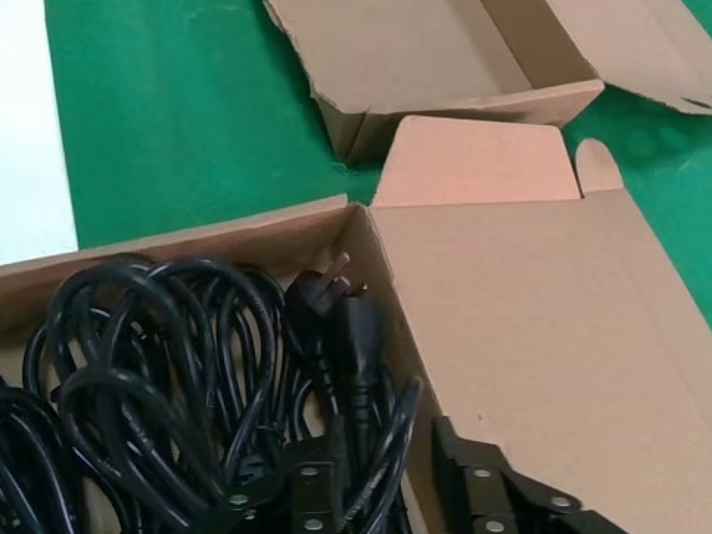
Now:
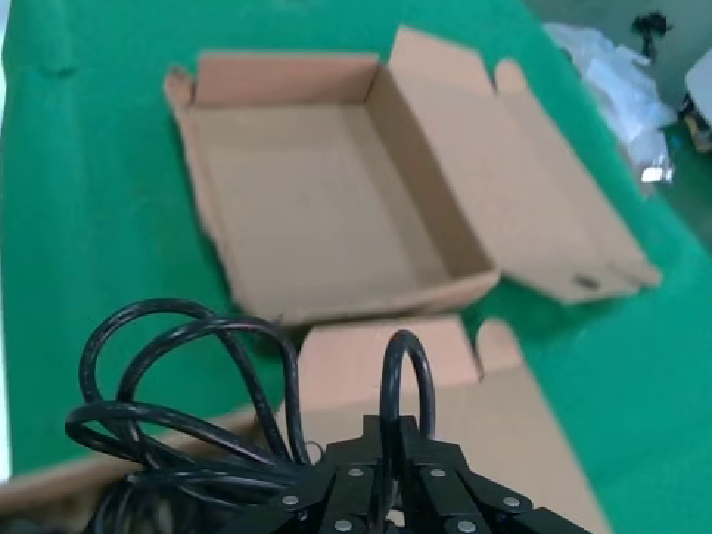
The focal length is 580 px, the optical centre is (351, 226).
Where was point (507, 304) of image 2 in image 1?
[603, 130]
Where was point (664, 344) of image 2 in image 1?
out of view
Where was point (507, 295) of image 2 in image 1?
[603, 121]
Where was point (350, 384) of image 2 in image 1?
[447, 181]
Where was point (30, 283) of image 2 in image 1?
[86, 82]
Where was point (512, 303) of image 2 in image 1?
[608, 129]
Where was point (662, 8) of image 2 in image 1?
out of view
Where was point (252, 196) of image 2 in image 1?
[320, 8]
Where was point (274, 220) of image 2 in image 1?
[346, 32]
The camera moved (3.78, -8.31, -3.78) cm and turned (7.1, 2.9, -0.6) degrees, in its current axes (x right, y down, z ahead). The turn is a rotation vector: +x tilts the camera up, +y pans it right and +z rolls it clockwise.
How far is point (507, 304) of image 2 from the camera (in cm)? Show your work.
Same point in image 1: (603, 130)
Lens distortion: small
Without the rotation = (603, 130) rotated by (-7.1, -2.9, 0.6) degrees = (567, 206)
Parallax in y = 206 - 304 = -98 px
Pixels from centre = 206 - 226 = -20 px
Depth = (focal length × move down - pixels from centre × move ahead) / parallax = (580 × (-8.31) - (-20) × (-3.78)) / (-98) = (-4819.8 - 75.6) / (-98) = -4895.4 / (-98) = 50.0 cm
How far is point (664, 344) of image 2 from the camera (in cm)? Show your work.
Same point in image 1: out of view, so can't triangulate
Estimated depth ≈ 52.7 cm
